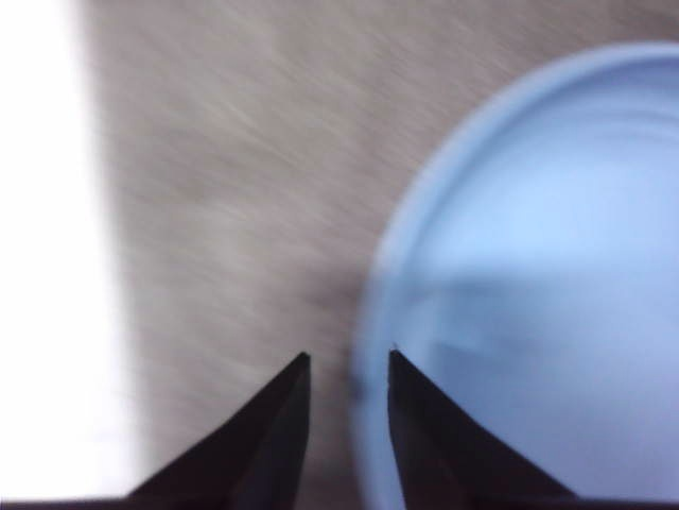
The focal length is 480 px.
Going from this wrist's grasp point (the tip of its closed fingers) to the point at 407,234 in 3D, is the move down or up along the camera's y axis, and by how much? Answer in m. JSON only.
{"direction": "up", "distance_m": 0.036}

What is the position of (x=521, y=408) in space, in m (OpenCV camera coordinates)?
(0.055, 0.049, 0.152)

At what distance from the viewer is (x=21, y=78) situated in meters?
0.13

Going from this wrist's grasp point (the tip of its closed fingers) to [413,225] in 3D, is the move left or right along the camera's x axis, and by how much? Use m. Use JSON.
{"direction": "right", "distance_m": 0.020}

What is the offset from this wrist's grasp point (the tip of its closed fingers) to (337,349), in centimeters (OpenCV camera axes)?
(-0.4, 0.1, 2.8)

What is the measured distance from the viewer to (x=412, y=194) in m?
0.15

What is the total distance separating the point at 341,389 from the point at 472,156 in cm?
8.5

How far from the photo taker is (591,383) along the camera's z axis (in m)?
0.15

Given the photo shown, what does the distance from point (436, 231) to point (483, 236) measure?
0.051 feet

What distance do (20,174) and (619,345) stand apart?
18.9 centimetres

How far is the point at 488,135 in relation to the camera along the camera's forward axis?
0.15m

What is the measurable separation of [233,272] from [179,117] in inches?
1.91

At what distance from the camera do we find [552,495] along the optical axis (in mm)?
66

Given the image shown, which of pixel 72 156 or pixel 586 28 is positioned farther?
pixel 586 28

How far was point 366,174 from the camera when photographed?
0.15 m

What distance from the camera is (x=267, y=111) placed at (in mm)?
146

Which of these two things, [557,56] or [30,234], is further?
[557,56]

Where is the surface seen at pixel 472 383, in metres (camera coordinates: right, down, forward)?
(0.039, 0.040, 0.148)

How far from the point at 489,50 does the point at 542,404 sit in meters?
0.12

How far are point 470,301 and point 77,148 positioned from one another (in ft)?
0.41

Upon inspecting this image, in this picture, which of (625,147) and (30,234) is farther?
(625,147)

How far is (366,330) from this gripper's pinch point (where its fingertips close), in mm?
31

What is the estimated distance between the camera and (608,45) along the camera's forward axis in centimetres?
16.5

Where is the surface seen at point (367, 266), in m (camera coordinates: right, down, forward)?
(0.006, 0.004, 0.152)

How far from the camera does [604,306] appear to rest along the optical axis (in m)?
0.16
